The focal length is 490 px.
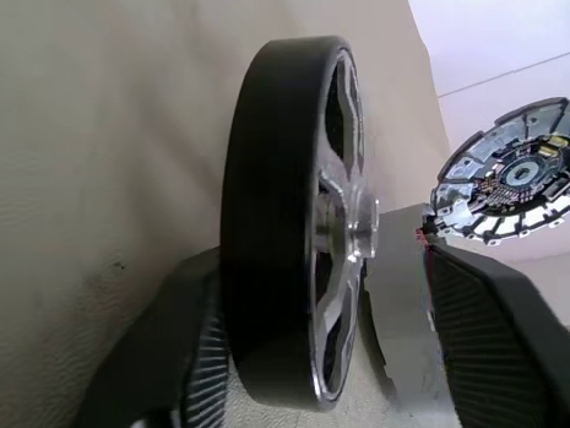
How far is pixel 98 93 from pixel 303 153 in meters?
0.042

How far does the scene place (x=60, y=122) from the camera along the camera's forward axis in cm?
8.1

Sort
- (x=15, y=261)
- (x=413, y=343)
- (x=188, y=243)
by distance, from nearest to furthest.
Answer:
(x=15, y=261), (x=188, y=243), (x=413, y=343)

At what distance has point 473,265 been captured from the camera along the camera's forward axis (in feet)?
0.278

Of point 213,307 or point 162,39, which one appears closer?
point 213,307

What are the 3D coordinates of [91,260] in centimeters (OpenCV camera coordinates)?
(-3.1, 0.8, 7.8)

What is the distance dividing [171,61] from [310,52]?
0.039m

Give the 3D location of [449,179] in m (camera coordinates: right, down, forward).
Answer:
(0.075, -0.015, 0.222)

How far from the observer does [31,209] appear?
7.2 centimetres

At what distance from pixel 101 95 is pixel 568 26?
0.908 meters

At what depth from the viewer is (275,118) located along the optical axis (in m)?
0.081

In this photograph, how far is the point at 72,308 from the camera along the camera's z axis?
0.073 metres

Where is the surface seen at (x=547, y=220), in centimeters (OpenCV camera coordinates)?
(13.9, 0.4, 25.5)

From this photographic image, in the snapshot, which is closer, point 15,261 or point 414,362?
point 15,261

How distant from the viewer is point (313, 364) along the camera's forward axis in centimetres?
7.9

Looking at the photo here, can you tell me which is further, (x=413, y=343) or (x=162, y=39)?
(x=413, y=343)

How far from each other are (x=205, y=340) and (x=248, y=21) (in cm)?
12.2

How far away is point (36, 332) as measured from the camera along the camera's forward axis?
67 millimetres

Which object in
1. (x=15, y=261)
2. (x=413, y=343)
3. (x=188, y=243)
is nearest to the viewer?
(x=15, y=261)

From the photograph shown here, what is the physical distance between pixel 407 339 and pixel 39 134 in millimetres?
150

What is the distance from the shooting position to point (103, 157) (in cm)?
8.6

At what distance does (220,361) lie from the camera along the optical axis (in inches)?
3.06
